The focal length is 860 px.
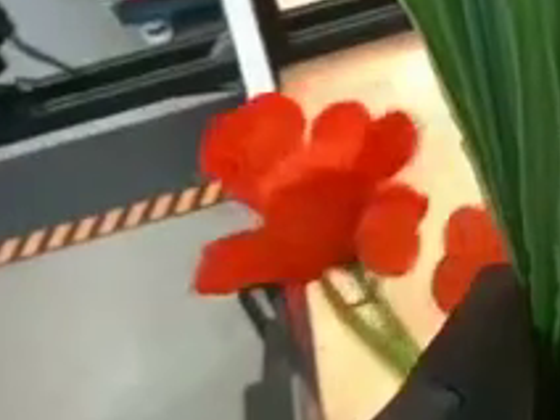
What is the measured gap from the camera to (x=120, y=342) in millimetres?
1925

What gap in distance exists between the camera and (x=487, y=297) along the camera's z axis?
0.092 meters

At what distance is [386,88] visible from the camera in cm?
68.9

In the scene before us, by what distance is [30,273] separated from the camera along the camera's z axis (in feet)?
7.315

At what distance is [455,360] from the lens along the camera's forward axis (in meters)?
0.076

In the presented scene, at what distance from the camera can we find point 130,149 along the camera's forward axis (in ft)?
8.366

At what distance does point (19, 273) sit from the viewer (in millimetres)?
2245

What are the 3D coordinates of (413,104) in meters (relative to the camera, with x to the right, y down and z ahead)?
(0.105, -0.083, 0.660)

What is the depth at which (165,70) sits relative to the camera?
786 millimetres

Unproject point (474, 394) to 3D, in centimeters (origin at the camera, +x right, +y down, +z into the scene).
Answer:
(1.6, 1.5, 6.9)

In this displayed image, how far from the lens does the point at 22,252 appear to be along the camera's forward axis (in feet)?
7.598
